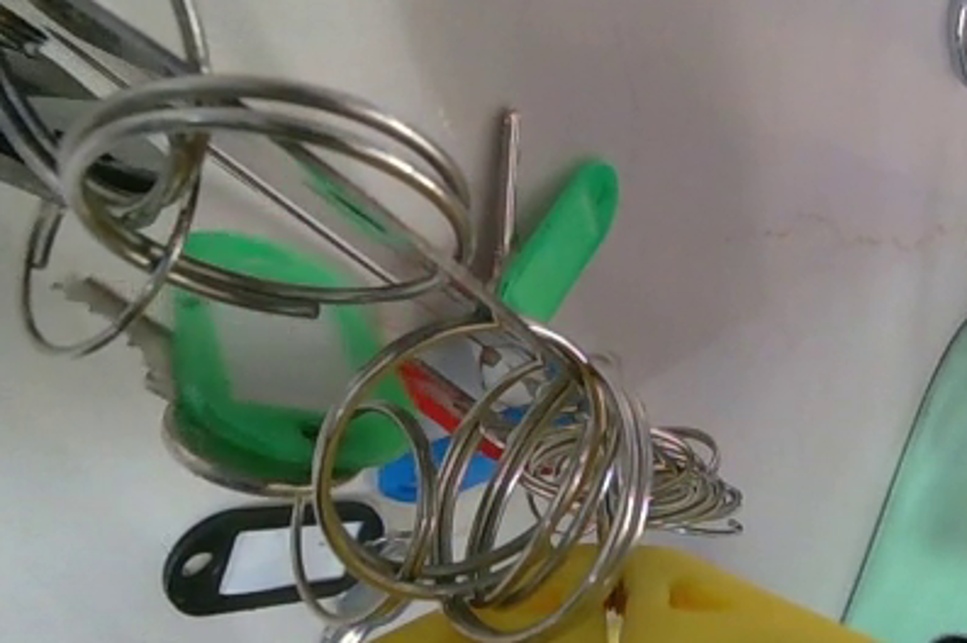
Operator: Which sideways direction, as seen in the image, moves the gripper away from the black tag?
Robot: right
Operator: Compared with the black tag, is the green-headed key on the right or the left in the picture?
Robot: right
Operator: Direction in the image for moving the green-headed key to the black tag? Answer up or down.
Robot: down
